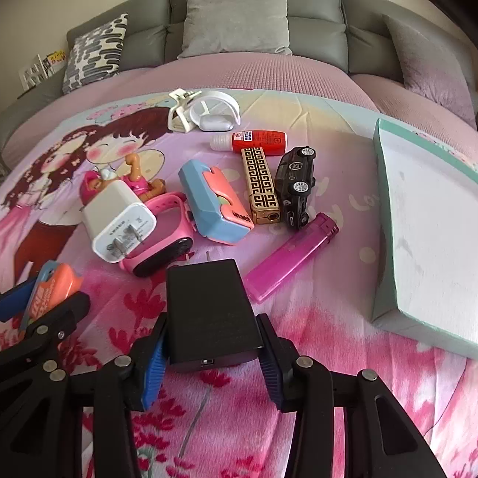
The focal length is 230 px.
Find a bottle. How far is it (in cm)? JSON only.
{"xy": [273, 141], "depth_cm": 18.5}
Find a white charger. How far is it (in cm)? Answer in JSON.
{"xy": [117, 221], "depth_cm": 12.2}
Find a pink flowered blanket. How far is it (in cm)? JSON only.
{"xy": [211, 424], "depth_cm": 9.5}
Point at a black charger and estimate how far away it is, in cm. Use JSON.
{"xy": [211, 329], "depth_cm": 9.6}
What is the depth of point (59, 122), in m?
0.539
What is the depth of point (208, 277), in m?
0.114
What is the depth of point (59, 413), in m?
0.045
